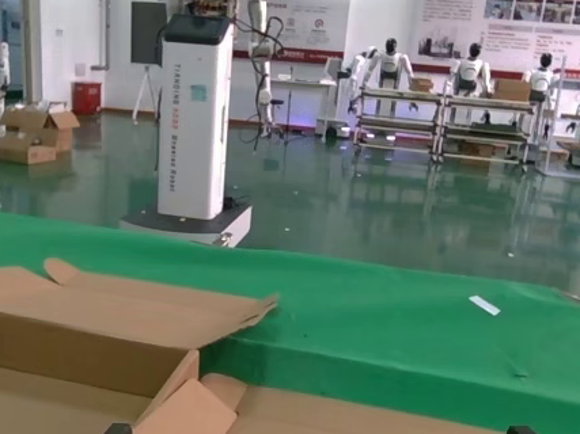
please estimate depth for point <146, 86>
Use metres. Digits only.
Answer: 6.706
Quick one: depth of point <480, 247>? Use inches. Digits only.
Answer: 129.3
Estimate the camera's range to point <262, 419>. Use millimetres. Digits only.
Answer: 436
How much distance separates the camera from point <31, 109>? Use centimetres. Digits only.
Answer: 479.9
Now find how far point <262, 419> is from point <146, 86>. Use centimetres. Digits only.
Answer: 677.6
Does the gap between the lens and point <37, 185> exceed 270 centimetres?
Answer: Yes
